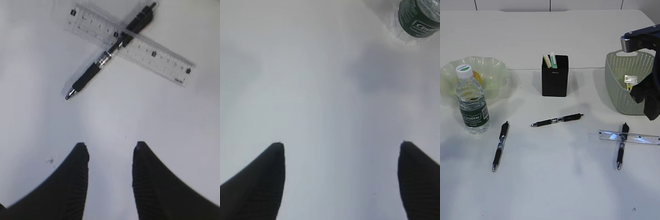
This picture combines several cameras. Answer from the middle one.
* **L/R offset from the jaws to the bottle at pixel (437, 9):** Right by 4 in.
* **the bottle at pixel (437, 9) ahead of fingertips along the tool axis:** 7 in.
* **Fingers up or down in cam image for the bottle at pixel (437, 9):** Up.
